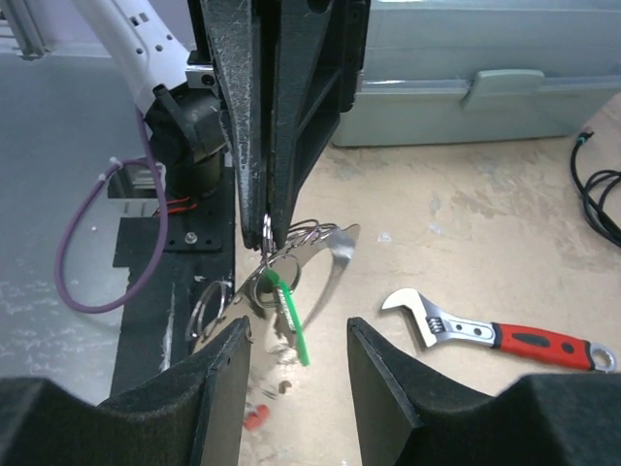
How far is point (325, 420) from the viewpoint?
1.286 feet

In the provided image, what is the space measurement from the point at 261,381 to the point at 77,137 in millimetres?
400

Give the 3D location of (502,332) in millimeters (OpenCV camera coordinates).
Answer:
(203, 106, 447)

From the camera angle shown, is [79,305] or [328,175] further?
[328,175]

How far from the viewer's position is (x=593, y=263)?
533 millimetres

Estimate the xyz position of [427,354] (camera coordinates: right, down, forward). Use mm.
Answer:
(122, 127, 439)

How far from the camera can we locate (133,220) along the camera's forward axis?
0.483 meters

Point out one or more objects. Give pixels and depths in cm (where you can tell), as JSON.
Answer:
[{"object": "keyring", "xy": [301, 236]}, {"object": "green-headed key", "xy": [289, 313]}, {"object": "small red-headed key", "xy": [255, 417], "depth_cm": 38.7}]

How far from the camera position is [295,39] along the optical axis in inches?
5.30

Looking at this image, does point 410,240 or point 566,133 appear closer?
point 410,240

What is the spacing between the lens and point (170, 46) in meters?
0.398

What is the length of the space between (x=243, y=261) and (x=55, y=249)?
0.671 feet

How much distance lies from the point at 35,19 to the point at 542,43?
27.25 inches

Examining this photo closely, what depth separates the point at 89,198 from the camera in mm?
491

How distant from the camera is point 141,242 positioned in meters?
0.469

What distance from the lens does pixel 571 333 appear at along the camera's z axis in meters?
0.473

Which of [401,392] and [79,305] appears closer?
[401,392]

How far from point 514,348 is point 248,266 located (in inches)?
11.69
